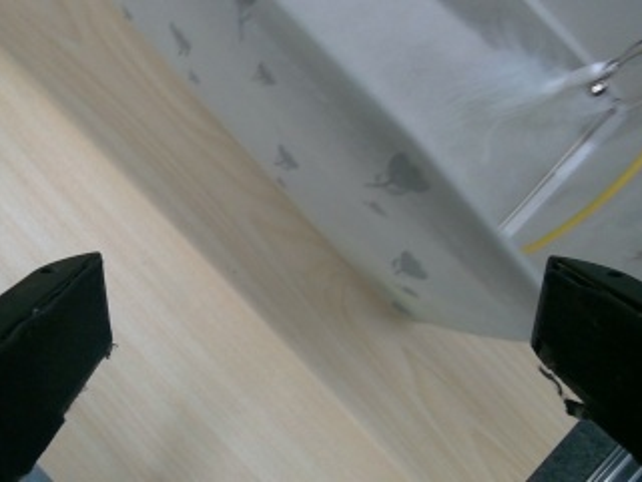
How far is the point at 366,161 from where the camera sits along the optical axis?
7.44 inches

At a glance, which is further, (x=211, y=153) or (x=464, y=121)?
(x=464, y=121)

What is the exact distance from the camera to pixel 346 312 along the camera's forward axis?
35.0 centimetres

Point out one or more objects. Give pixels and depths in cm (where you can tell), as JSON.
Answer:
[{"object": "thin metal rod", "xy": [556, 181], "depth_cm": 38.1}, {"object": "curved yellow strand", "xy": [628, 171]}]

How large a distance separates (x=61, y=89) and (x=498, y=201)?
36.5cm

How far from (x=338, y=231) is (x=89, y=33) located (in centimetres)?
25.6

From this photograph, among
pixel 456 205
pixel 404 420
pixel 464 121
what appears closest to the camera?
pixel 456 205

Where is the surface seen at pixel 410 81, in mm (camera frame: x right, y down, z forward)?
(73, -133, 371)

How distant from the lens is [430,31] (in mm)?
377

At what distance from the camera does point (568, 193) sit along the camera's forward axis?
1.164 feet

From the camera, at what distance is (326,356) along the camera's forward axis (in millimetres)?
345

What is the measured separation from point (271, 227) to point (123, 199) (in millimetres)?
118

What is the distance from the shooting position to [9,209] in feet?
1.019

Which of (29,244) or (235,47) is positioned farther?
(29,244)

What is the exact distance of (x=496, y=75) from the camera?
38.4 centimetres

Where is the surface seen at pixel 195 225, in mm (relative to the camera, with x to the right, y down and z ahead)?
(-98, -12, 335)

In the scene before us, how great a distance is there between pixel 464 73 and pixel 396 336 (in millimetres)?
227

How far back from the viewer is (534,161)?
0.383 meters
